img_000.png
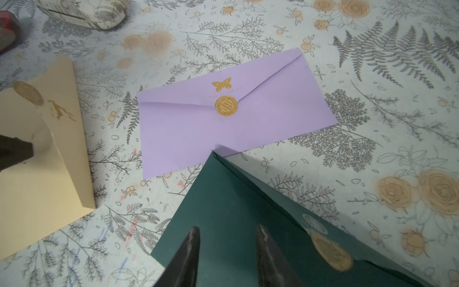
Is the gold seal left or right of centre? right
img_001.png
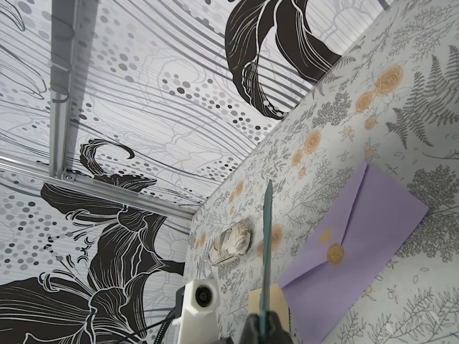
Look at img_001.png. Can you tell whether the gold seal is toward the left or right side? right
